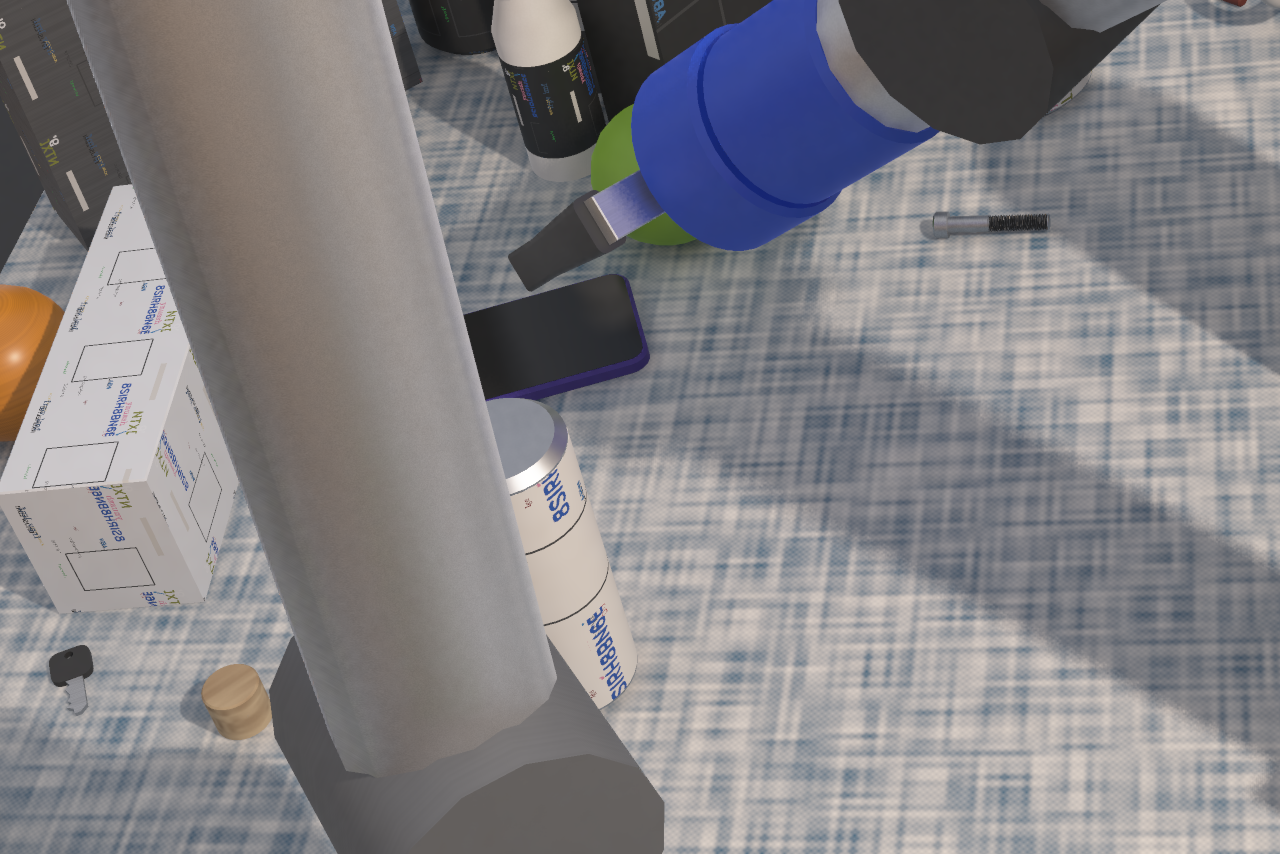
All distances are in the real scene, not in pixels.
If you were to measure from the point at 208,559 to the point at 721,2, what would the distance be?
37.8 cm

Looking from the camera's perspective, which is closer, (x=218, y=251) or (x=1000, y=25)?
(x=218, y=251)

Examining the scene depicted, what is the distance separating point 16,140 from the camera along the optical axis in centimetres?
291.6

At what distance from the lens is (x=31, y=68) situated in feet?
3.918

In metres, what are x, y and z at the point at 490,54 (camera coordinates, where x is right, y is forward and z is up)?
(-0.082, 1.328, 0.204)

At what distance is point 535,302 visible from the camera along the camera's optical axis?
115.0 centimetres

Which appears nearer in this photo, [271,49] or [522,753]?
[271,49]

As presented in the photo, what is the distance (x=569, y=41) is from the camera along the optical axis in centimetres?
118.1

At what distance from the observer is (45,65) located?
1.197 m

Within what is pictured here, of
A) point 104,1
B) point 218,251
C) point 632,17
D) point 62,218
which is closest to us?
point 104,1

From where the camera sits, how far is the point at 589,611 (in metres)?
0.930

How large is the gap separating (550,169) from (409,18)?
0.197 m

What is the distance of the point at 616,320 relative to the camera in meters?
1.128

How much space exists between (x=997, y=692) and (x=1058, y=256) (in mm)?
258

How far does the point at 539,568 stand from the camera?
90.4 cm

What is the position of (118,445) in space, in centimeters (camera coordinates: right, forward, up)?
(-22.1, 102.8, -0.8)

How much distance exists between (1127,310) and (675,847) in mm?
334
